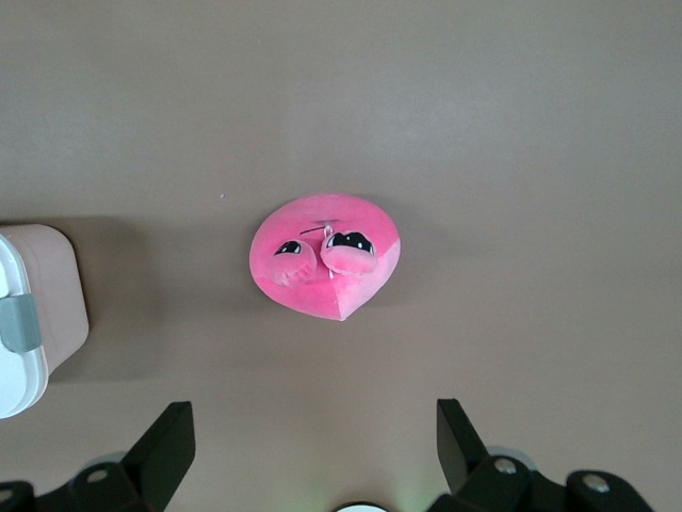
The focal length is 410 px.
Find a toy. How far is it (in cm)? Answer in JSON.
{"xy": [325, 251], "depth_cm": 41.8}
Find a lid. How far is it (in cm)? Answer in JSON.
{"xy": [22, 354], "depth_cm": 47.0}
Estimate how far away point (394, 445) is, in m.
0.66
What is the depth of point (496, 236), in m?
0.58
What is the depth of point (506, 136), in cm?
55.4
